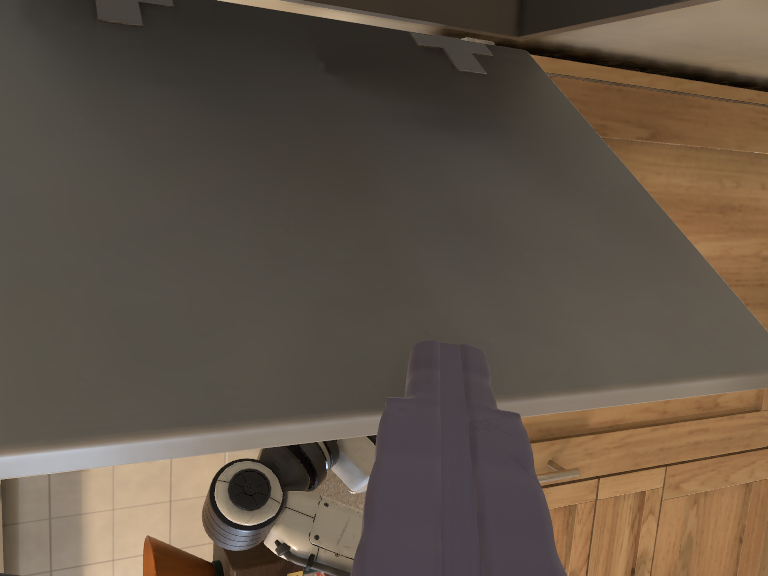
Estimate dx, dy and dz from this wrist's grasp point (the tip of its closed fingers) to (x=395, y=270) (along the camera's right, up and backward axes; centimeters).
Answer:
(-1.3, 3.5, -8.5)

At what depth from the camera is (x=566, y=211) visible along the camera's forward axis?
1.209 ft

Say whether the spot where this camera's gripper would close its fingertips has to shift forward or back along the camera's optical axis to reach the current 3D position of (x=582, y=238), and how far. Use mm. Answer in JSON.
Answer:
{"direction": "forward", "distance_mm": 149}

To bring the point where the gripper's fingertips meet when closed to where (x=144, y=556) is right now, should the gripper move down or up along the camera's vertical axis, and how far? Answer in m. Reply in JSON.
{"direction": "down", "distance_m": 0.320}

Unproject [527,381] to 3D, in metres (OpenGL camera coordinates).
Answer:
(0.055, -0.036, -0.269)

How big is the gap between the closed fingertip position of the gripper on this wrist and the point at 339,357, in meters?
0.054

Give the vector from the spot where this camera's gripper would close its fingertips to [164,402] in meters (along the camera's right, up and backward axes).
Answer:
(-0.085, -0.008, -0.007)

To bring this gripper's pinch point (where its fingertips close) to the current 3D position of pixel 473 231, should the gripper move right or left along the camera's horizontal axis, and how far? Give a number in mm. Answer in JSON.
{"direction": "right", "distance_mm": 24}

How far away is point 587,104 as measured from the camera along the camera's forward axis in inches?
36.83

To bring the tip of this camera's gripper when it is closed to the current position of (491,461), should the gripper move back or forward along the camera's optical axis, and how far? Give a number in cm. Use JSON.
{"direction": "back", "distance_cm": 7.2}

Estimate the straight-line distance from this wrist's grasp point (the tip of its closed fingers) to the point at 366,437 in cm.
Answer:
45.8

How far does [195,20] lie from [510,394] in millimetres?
275

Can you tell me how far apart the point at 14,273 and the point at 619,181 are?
0.322m

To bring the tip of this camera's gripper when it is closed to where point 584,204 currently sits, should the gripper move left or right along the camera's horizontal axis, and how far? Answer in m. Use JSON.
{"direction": "right", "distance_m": 0.091}

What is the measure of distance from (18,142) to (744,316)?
0.340 metres

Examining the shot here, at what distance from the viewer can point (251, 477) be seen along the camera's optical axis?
1.884 feet

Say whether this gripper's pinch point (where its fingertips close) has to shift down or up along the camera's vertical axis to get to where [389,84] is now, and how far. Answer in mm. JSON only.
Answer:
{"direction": "up", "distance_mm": 146}

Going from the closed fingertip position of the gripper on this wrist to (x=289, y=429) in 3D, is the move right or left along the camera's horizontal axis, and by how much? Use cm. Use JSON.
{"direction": "left", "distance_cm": 4.8}

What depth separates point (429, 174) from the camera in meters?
0.352

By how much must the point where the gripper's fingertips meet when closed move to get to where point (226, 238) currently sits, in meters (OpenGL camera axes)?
(-0.079, 0.047, -0.067)
